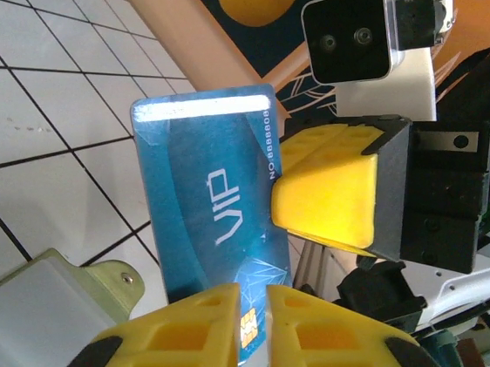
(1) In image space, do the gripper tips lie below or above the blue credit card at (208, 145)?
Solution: The gripper tips appear below the blue credit card at (208, 145) in the camera image.
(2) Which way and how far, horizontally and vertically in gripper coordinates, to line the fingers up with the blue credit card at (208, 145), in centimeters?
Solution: Move the gripper 1.1 centimeters left and 3.9 centimeters up.
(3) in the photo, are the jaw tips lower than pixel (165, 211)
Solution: Yes.
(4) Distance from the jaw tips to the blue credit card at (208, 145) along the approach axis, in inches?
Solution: Roughly 0.6 inches ahead of the tips.
